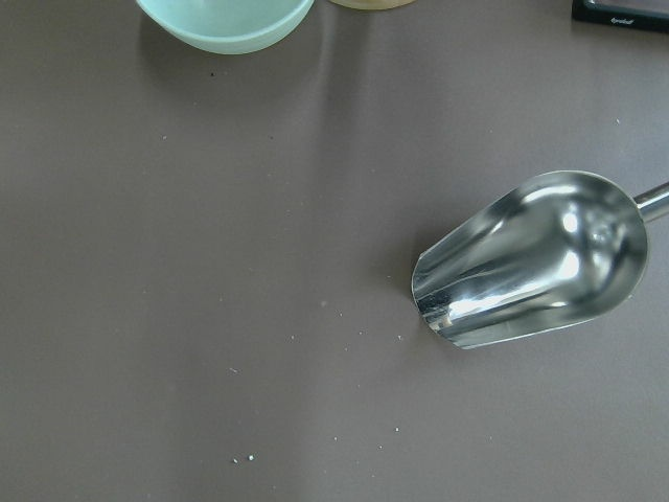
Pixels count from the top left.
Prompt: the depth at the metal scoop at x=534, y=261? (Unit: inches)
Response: 12.7 in

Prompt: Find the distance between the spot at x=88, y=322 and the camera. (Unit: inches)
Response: 13.5 in

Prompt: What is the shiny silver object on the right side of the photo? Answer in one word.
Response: Scoop

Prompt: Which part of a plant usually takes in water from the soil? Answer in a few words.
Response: The roots

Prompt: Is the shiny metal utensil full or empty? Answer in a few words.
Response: It is empty.

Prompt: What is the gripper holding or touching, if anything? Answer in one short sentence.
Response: No gripper is visible in the photo, so nothing can be seen being held or touched by it.

